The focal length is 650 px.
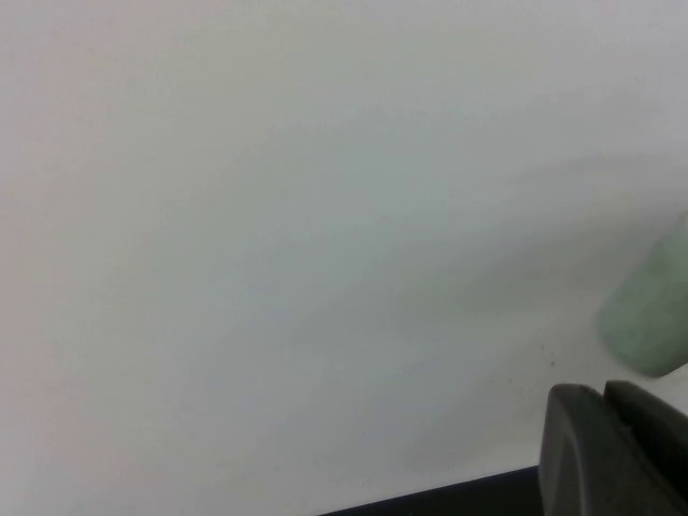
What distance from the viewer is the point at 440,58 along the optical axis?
20.54 inches

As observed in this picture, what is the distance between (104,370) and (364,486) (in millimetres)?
275

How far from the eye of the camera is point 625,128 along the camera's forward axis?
57.3 centimetres

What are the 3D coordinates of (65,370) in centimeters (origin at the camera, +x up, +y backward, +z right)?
(-9.0, -56.0, -23.9)

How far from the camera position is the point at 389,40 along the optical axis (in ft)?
1.672

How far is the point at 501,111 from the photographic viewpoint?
1.796ft

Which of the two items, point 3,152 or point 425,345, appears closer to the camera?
point 3,152

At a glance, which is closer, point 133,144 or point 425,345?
point 133,144

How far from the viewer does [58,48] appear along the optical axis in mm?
476

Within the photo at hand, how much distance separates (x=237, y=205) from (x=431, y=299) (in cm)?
19.6

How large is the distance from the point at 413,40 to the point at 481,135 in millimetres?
99

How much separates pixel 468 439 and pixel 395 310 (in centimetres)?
16.6

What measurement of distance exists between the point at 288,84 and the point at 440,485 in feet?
1.386

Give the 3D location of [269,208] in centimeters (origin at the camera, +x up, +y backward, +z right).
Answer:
(4.7, -54.2, -6.4)

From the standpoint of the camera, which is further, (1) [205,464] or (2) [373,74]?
(1) [205,464]

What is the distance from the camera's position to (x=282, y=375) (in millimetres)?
597

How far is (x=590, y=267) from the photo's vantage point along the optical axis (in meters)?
0.616

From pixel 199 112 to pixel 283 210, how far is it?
10.2 centimetres

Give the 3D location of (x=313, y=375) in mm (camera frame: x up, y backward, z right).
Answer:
(-103, -603, -31)

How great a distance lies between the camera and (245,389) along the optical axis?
1.952 ft

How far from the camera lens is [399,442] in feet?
2.113
